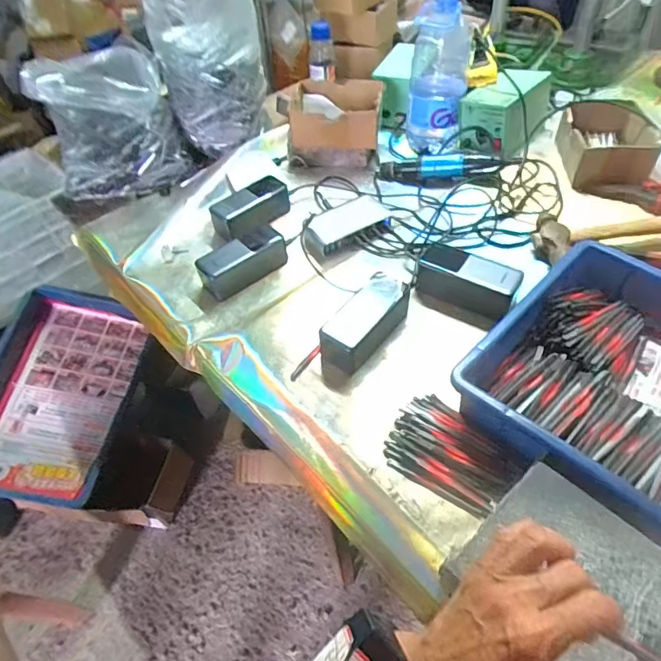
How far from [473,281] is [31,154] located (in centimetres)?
141.2

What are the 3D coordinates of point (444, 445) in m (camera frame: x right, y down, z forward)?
(0.118, 0.120, 0.496)

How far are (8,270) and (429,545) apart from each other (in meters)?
1.355

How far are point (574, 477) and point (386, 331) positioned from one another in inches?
10.15

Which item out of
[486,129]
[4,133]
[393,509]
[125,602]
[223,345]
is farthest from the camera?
[4,133]

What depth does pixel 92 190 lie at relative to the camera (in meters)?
0.843

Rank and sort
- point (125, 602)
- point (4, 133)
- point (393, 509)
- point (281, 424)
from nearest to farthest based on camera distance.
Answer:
point (393, 509)
point (281, 424)
point (125, 602)
point (4, 133)

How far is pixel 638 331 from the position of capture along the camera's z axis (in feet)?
1.857

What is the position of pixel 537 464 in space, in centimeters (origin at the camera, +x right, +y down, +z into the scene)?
(19.1, 12.3, 44.1)

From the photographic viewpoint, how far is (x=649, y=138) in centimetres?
74.9

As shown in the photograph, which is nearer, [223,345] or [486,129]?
[223,345]

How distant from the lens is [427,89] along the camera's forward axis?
0.818 metres

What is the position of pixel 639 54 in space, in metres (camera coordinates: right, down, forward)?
(0.687, -0.612, 1.061)

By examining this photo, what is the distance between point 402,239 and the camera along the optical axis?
2.363 ft

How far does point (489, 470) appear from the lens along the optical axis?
1.584 ft

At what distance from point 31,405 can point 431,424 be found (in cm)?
85.4

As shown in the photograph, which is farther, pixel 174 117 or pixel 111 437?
pixel 111 437

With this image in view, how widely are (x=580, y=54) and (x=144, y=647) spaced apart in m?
1.417

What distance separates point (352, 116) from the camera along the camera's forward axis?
2.635 ft

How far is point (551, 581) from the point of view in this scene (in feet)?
0.873

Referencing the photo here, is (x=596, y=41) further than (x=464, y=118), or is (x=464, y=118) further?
(x=596, y=41)

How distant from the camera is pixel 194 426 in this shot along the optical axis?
1.075 m

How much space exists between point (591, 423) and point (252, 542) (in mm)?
725
